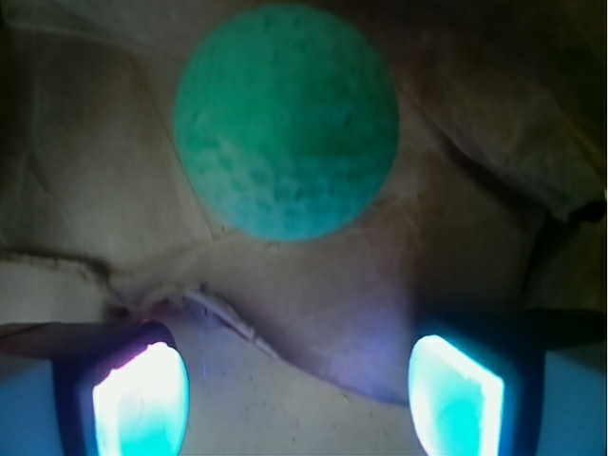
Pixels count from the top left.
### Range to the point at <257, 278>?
7.3 centimetres.

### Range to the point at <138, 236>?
7.3 centimetres.

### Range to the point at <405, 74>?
6.8 centimetres.

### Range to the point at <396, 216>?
7.3 centimetres.

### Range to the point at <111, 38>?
7.0 centimetres.

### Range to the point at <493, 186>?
7.2 centimetres.

